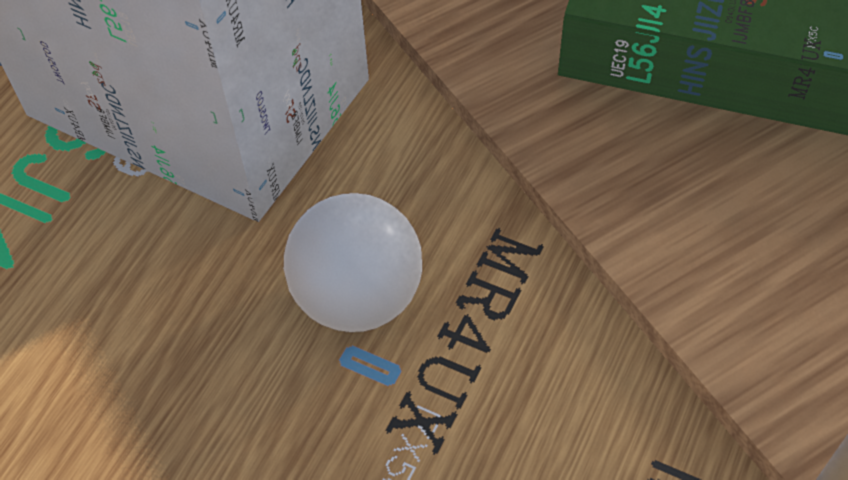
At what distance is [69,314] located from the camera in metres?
0.332

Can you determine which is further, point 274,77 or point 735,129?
point 735,129

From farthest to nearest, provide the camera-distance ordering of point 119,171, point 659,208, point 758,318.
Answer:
point 119,171, point 659,208, point 758,318

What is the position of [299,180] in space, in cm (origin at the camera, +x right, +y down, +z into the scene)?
(-4.1, -1.9, 35.9)

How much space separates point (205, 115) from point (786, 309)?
176mm

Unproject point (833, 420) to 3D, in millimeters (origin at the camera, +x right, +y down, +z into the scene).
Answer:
(111, 49, 298)

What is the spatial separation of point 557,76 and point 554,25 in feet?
0.079

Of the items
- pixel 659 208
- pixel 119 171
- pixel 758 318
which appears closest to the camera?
pixel 758 318

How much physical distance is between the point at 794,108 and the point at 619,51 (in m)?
0.059

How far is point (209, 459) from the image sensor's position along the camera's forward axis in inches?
11.99

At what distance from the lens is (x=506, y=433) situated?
12.06 inches

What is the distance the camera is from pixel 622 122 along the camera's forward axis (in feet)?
1.176

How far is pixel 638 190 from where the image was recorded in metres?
0.343

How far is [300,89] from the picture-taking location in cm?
33.8

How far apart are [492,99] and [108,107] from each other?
0.124m

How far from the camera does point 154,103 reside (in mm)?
323

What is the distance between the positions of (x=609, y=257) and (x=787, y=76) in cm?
8.1

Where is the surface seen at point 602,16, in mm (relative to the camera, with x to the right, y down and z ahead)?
(57, -71, 347)

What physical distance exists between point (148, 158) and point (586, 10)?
148 mm

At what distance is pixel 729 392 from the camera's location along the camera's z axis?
0.303 metres

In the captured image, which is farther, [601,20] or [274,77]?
[601,20]

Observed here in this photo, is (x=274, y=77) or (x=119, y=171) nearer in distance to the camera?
(x=274, y=77)

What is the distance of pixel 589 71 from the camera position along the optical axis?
0.365 meters
